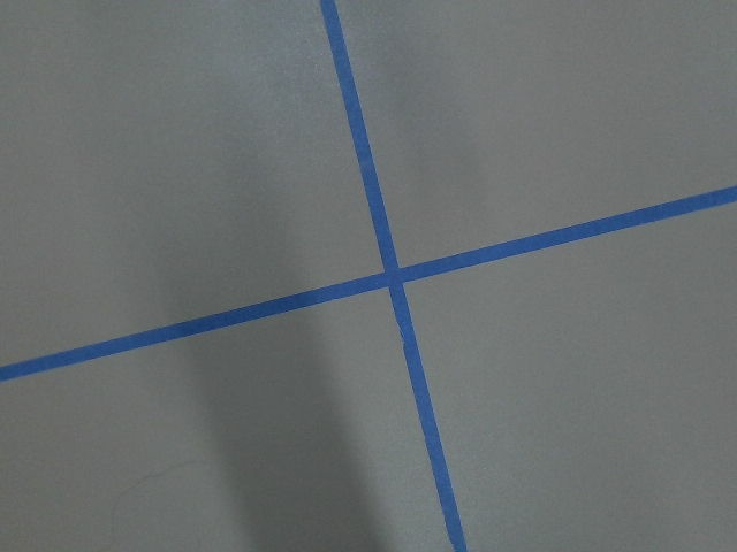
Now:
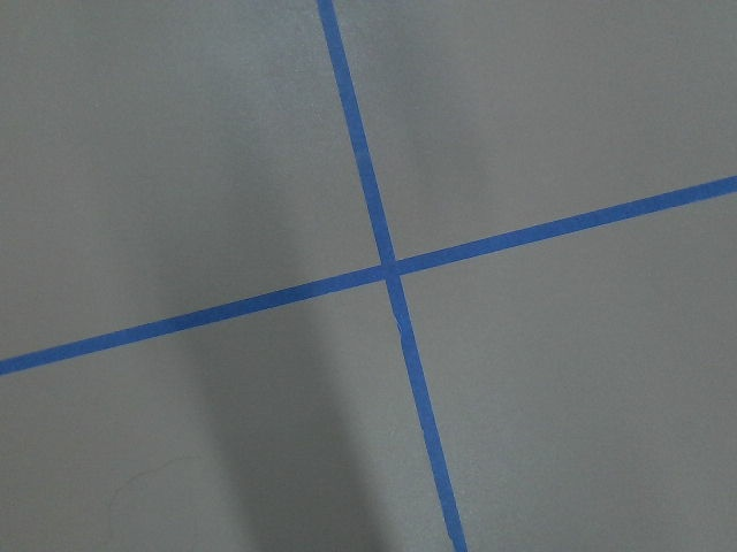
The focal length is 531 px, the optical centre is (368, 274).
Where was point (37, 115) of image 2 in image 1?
[46, 123]
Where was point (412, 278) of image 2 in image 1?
[415, 286]
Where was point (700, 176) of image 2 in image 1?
[697, 187]
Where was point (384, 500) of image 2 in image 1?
[385, 506]
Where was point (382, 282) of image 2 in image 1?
[386, 289]
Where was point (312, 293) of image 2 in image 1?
[316, 300]
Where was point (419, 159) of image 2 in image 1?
[422, 169]
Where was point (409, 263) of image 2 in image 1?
[411, 271]
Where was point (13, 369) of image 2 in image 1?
[18, 374]
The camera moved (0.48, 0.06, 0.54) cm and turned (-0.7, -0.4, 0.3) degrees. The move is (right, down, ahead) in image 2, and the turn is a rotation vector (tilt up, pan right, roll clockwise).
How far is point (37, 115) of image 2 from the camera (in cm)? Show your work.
In image 1: (46, 123)
Lens distortion: small
With the camera's turn undone = (46, 123) rotated by (0.7, 0.4, -0.3) degrees = (49, 118)
Disparity in x = 49 - 37 = 12 px
Pixels from centre = 49 - 368 = -319 px
Depth = (focal length * move right - pixels from centre * move ahead) / disparity = (531 * 0.48 - (-319) * 0.54) / 12 = (254.88 - (-172.26)) / 12 = 427.14 / 12 = 35.6 cm
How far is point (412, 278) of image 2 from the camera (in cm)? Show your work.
In image 1: (415, 286)
Lens distortion: small
With the camera's turn undone = (415, 286) rotated by (0.7, 0.4, -0.3) degrees = (419, 279)
Disparity in x = 419 - 412 = 7 px, too small to triangulate
Depth by eye ≈ 35.6 cm
